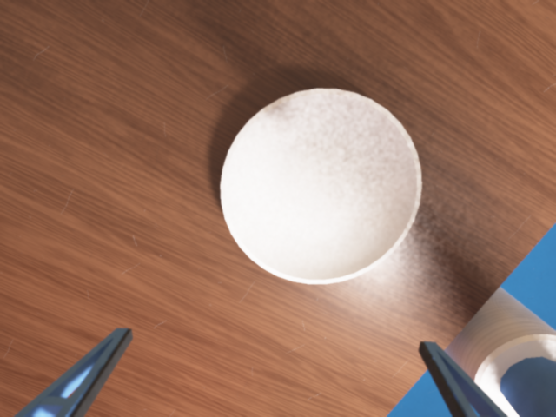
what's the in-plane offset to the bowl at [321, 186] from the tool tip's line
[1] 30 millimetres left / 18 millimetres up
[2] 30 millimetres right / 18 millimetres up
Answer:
2
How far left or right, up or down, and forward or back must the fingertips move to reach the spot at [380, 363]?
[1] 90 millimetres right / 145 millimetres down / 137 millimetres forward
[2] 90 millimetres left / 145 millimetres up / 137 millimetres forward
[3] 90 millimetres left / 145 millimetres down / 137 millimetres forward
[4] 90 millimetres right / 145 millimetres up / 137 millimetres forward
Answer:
1
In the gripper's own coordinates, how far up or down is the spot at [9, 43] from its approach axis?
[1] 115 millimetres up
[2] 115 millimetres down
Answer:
1
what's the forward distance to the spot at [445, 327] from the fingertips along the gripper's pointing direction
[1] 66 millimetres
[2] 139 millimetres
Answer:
2
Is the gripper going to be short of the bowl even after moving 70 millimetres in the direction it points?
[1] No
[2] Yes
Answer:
2
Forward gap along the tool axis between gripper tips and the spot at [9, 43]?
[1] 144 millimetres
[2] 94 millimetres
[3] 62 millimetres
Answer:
1
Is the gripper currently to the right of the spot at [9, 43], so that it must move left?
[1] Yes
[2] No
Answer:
1
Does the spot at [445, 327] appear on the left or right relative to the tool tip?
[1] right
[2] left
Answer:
1
